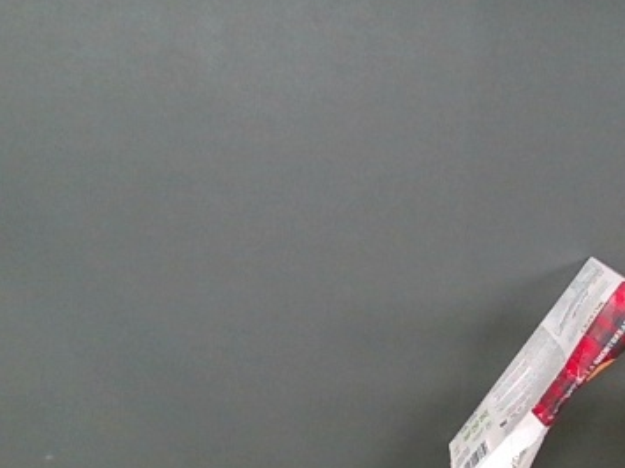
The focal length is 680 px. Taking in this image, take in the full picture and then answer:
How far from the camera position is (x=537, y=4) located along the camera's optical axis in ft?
1.77

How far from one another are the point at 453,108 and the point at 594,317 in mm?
205

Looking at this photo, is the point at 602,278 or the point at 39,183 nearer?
the point at 602,278

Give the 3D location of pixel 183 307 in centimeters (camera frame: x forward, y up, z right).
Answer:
(61.4, -6.5, -11.1)

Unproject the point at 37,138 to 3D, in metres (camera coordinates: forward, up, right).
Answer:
(0.608, 0.078, -0.226)

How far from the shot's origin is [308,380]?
61.0cm

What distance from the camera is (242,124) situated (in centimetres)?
58.5

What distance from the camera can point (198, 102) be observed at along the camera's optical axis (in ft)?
1.93

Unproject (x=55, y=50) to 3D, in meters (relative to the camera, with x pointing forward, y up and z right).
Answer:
(0.596, 0.147, -0.206)

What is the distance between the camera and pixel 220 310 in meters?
0.61

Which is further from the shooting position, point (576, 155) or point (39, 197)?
point (39, 197)

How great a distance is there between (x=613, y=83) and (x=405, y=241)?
21.4cm

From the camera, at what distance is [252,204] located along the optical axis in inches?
23.36

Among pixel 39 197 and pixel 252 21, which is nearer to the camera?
pixel 252 21

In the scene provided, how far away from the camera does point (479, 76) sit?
555mm

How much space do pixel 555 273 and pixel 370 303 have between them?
0.16 m

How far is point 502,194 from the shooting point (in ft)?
1.85

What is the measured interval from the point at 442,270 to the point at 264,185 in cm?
16.7

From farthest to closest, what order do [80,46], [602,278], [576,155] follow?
1. [80,46]
2. [576,155]
3. [602,278]

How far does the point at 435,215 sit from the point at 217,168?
0.19 meters

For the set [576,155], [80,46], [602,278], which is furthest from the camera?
[80,46]

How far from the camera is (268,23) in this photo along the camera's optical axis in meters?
0.57

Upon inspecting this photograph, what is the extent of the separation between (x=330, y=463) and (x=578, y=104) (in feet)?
1.26
